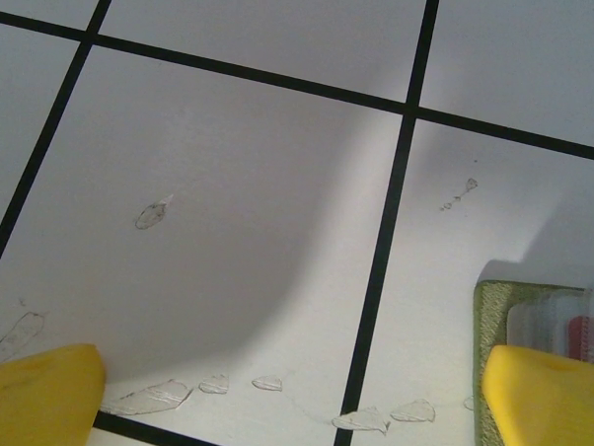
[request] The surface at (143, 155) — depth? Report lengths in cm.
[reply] approximately 10.9 centimeters
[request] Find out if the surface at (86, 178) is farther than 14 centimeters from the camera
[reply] no
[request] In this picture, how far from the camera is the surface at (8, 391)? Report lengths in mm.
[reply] approximately 68 millimeters
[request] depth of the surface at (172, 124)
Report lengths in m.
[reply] approximately 0.111 meters
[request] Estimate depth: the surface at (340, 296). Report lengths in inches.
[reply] approximately 4.0 inches
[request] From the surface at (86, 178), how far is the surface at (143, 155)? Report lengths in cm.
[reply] approximately 1.7 centimeters
